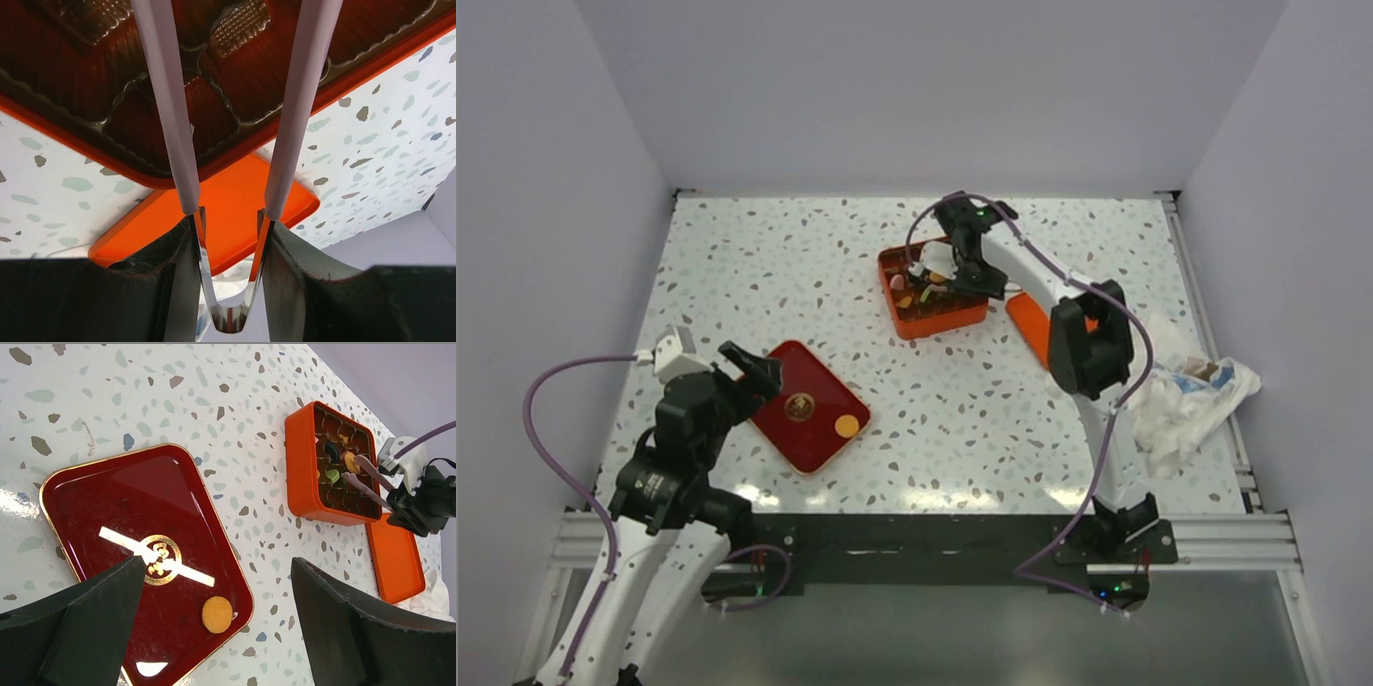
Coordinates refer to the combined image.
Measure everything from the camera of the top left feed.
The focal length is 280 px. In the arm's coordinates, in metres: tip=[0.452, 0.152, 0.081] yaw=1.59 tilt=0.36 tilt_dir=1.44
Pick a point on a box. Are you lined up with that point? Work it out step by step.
Box: at (93, 121)
Where the gripper would land: (198, 129)
Gap right in the picture: about -0.046 m
Gap up in the picture: about 0.063 m
Picture right, in the arm's axes = (cos(yaw), sin(yaw)) = (cos(1.59), sin(1.59)) = (-0.019, 1.000)
Picture up, in the arm's axes = (-sin(yaw), cos(yaw)) = (-1.000, -0.019)
Move = gap right * picture right + gap up * picture up = -0.046 * (-0.019, 1.000) + 0.063 * (-1.000, -0.019) = (-0.062, -0.047) m
Target = tip + move = (0.452, 0.152) + (-0.062, -0.047) = (0.390, 0.105) m
Distance to move = sqrt((-0.062)^2 + (-0.047)^2) = 0.078 m
Lined up (within 0.02 m)? 0.078 >= 0.02, so no
